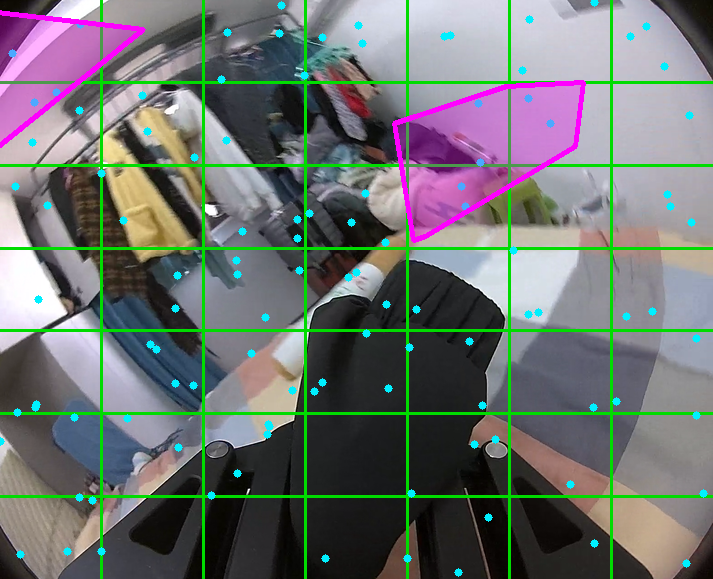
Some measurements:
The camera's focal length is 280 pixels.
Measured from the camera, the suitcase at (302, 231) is 60.4 inches away.
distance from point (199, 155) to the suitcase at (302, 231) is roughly 28.2 inches
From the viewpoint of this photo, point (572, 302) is 12.4 inches away.
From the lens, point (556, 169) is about 40.2 inches away.
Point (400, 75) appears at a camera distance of 49.2 inches.
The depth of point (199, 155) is 40.2 inches.
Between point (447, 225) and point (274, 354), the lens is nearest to point (274, 354).
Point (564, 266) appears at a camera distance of 14.4 inches.
